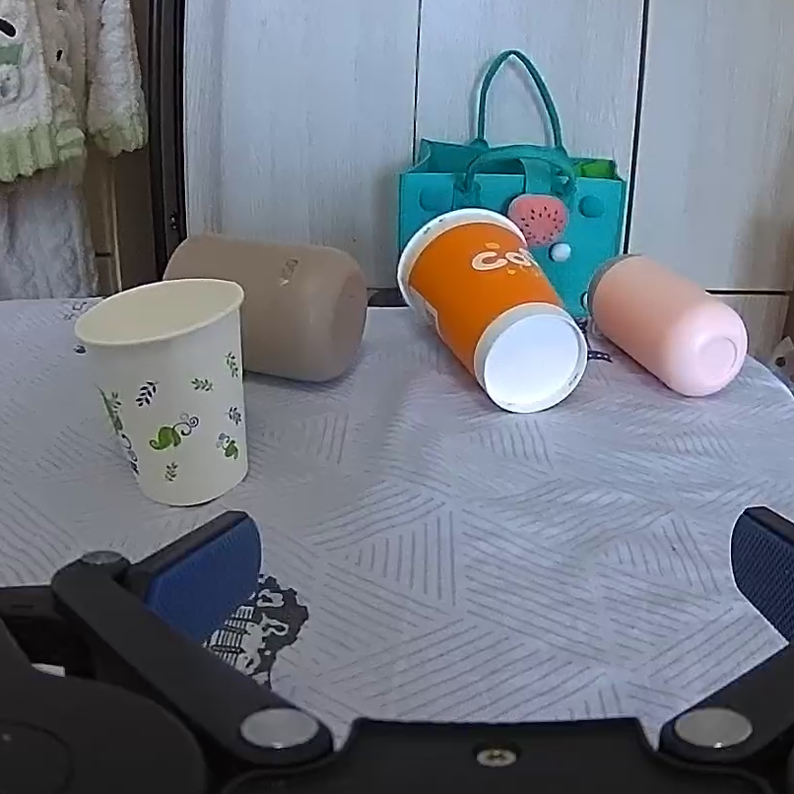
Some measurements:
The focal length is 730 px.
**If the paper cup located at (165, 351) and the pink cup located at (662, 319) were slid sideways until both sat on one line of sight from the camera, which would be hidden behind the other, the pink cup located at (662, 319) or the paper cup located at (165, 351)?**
The pink cup.

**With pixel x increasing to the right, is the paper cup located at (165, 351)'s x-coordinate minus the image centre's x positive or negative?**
Negative.

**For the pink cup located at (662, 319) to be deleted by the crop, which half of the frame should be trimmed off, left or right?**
Right.

